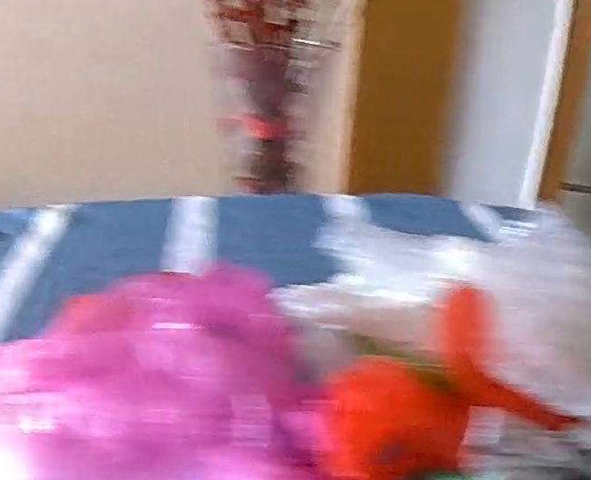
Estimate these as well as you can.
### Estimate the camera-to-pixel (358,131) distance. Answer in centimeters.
87 cm

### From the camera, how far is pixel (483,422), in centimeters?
16 cm

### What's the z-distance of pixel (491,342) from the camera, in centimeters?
18 cm

